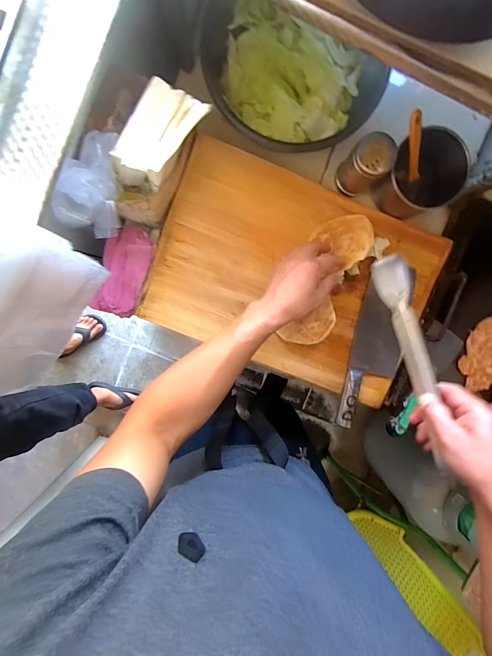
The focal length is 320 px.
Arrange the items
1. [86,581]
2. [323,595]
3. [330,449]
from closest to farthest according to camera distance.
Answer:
[86,581] < [323,595] < [330,449]

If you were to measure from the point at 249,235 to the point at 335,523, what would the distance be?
45.3 centimetres

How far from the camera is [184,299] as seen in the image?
1.889 ft

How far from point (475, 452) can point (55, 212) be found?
612 mm

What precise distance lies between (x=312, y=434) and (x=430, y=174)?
3.875ft

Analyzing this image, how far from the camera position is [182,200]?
54.9cm

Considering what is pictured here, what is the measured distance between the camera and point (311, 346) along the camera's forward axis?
1.965 feet

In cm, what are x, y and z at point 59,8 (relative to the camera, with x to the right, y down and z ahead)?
(-21.0, -35.8, 35.8)

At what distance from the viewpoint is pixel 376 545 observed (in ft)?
3.691

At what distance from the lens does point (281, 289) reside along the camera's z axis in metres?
0.455

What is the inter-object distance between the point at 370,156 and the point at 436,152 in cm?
17.5

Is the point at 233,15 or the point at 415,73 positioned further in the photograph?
the point at 233,15

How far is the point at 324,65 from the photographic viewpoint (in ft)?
1.648

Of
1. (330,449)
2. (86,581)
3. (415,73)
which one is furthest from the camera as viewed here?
(330,449)

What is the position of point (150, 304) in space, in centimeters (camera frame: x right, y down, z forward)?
(-17.1, -4.3, 57.3)

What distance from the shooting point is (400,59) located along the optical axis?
14.32 inches

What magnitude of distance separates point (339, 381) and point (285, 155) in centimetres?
42.2

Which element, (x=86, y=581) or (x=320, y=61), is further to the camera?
(x=320, y=61)

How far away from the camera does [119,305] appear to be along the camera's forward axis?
566mm

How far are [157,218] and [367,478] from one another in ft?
4.682

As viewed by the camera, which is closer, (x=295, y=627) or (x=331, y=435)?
(x=295, y=627)

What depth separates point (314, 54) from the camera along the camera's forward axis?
518mm

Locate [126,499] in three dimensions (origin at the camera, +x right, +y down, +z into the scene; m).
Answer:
(-0.102, 0.146, 0.272)
